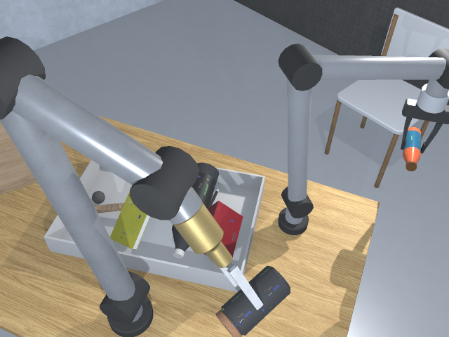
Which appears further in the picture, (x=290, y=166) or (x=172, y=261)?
(x=172, y=261)

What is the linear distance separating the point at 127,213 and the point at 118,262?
0.356 metres

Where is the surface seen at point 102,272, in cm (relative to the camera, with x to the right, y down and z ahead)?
(-27.9, 23.9, 103.3)

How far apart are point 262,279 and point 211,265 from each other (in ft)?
1.523

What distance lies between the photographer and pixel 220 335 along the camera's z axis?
3.997 feet

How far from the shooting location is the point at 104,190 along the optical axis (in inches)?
61.51

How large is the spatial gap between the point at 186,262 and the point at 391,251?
1.436 meters

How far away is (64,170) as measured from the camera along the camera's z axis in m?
0.839

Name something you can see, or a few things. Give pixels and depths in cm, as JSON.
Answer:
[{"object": "jar", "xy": [243, 309], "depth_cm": 89.2}, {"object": "book", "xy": [130, 225], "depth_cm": 136.5}]

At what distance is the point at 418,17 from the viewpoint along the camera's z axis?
239.4cm

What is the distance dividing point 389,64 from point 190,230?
628mm

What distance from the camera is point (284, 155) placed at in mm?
2875

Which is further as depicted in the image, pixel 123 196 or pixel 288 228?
pixel 123 196

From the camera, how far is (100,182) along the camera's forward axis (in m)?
1.589

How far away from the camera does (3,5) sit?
3329mm

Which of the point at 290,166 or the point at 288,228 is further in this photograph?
the point at 288,228

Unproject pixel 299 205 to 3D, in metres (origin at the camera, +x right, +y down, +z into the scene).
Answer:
(0.222, 0.109, 1.338)

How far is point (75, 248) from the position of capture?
4.406ft
